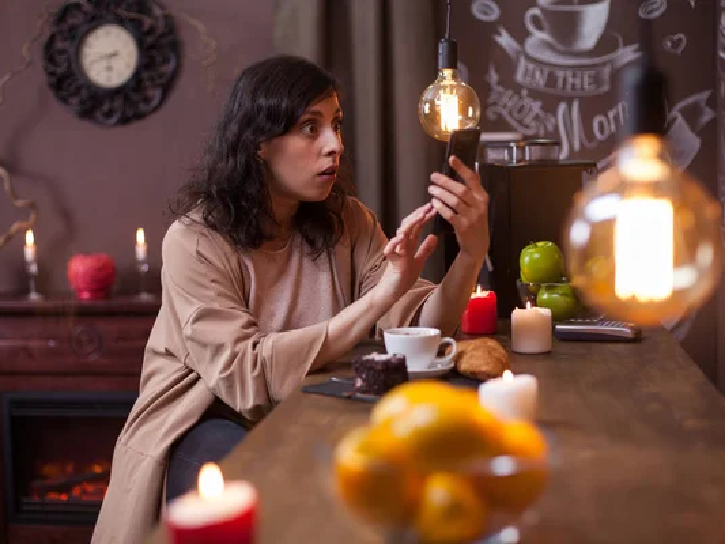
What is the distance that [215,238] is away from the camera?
200 centimetres

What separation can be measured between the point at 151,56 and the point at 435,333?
2334mm

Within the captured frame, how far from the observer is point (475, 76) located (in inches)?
134

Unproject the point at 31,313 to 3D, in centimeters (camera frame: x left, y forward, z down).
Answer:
(117, 318, 15)

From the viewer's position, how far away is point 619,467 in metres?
1.10

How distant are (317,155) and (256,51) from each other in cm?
158

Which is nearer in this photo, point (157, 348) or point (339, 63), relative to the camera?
point (157, 348)

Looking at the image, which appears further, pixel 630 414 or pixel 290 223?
pixel 290 223

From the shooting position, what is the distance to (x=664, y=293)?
112 centimetres

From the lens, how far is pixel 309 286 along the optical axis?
215 cm

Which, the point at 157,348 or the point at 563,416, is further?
the point at 157,348

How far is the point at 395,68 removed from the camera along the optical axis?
3.27 metres

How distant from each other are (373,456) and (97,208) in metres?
3.15

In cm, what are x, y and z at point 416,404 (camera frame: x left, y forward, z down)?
(-5, 77, 11)

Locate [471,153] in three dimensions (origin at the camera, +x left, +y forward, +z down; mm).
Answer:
(-217, 1814, -238)

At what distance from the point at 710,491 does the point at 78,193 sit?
3.10m

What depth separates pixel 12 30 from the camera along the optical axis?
363 cm

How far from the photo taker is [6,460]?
3226mm

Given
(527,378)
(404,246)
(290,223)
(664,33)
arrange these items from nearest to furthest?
(527,378) → (404,246) → (290,223) → (664,33)

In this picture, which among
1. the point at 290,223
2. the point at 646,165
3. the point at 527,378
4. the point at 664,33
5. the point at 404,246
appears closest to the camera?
the point at 646,165

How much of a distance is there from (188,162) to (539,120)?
1.37 meters

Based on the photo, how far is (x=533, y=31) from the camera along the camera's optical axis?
3365 mm

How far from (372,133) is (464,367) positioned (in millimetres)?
1796
